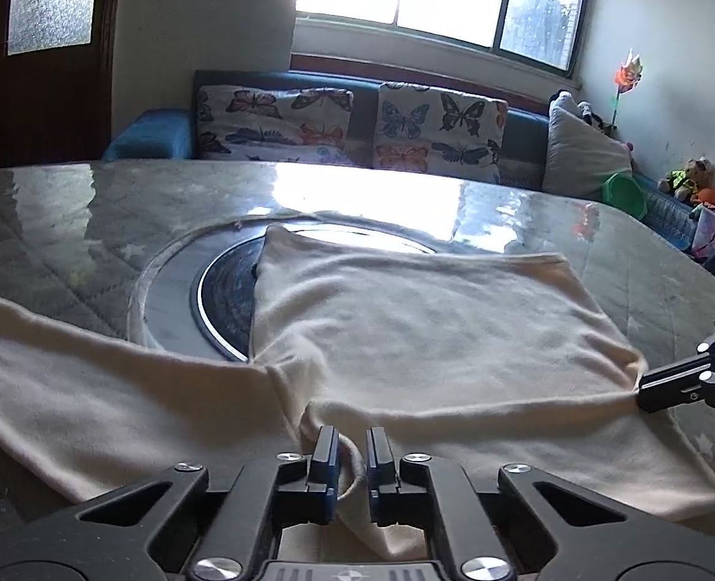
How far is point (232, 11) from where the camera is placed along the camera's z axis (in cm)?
163.2

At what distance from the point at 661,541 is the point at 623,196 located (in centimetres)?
234.7

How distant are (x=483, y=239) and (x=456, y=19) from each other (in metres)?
2.73

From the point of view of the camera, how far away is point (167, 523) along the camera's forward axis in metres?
0.07

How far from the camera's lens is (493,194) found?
2.150 feet

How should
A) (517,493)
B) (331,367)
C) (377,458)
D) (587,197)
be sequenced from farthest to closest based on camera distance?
(587,197) → (331,367) → (377,458) → (517,493)

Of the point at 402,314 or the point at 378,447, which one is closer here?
the point at 378,447

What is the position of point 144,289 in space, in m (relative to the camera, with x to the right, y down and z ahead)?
(-0.148, -0.002, 0.295)

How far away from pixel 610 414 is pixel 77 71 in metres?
2.30

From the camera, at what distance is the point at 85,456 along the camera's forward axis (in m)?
0.16

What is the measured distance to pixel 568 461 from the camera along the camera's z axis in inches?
8.06

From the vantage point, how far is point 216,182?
1.656 ft

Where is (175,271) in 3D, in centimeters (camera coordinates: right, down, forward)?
(-13.4, -1.6, 32.1)

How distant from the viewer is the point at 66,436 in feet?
0.55

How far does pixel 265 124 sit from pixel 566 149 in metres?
1.44

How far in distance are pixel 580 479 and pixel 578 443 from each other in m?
0.03

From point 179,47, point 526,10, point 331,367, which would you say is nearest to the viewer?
point 331,367

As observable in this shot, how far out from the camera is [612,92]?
249.3cm

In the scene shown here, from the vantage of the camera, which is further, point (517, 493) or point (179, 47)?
point (179, 47)

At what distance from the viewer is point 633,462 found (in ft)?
0.68

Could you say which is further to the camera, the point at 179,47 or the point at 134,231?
the point at 179,47

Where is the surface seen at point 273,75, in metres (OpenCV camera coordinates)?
(-0.342, -0.899, 1.732)

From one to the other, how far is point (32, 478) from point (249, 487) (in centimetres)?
14.2
